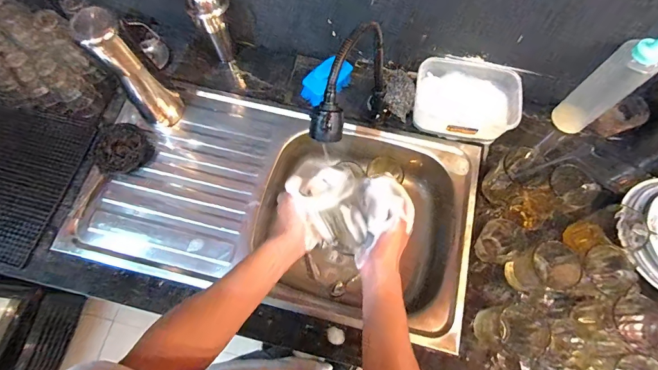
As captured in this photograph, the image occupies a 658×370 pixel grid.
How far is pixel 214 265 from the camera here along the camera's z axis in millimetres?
663

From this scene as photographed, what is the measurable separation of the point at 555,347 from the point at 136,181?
0.813m

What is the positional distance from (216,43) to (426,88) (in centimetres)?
46.4

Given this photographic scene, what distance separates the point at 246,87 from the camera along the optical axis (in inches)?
32.69

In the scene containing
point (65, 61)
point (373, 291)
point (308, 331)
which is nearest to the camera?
point (373, 291)

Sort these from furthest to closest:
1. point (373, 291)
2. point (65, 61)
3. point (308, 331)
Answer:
point (65, 61), point (308, 331), point (373, 291)

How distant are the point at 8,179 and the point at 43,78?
33.8cm

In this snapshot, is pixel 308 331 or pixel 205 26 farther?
pixel 205 26

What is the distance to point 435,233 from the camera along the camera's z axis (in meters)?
0.767

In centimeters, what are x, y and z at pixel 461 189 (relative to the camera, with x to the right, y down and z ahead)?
(25.9, 0.9, 71.3)

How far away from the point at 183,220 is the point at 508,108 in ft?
2.242

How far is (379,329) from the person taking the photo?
1.538ft

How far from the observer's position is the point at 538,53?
0.678m

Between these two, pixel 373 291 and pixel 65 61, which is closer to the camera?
pixel 373 291

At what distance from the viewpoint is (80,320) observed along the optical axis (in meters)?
0.658

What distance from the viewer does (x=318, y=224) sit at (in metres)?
0.538

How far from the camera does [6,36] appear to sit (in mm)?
667

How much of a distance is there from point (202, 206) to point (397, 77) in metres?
0.473

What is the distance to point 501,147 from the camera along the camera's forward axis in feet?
2.441

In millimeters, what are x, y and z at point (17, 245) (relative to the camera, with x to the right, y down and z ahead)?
(-760, 147, 890)

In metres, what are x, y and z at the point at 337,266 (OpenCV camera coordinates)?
(0.019, 0.175, 0.781)

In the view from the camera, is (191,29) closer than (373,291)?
No

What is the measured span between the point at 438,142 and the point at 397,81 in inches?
5.99
